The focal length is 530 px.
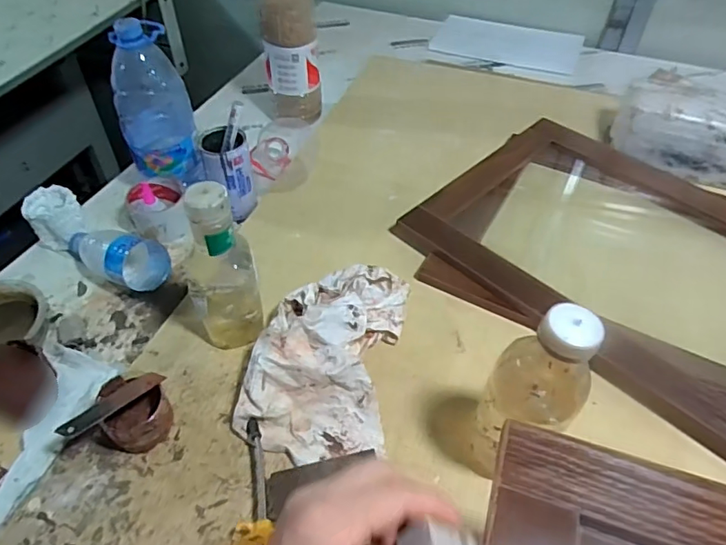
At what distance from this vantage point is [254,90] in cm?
102.4

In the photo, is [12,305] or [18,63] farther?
[18,63]

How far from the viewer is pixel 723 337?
637 mm

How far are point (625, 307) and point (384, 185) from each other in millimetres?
363

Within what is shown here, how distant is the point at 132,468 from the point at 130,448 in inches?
0.89

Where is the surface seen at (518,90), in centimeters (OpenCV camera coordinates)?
(26.9, -31.8, 94.5)

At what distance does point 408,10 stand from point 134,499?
44.50 inches

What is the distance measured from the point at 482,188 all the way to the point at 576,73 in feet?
1.47

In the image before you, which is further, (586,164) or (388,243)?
(586,164)

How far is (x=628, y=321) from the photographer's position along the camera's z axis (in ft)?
2.10

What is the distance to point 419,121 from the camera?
898 mm

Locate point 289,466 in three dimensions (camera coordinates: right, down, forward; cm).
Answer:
(-7.1, 18.5, 50.7)

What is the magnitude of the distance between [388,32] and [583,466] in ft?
3.33

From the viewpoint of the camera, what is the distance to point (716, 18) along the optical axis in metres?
1.04

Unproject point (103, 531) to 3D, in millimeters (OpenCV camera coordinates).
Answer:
(-233, 232, 467)

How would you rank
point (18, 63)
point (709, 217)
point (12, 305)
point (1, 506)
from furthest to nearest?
point (18, 63), point (709, 217), point (12, 305), point (1, 506)

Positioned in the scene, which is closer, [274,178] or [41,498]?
[41,498]

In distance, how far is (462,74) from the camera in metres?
0.97

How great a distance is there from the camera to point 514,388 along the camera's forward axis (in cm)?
41.7

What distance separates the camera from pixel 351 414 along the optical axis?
544 mm

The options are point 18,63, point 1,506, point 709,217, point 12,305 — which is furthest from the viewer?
point 18,63

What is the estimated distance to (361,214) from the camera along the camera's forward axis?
76.2cm

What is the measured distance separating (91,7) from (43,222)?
815 mm
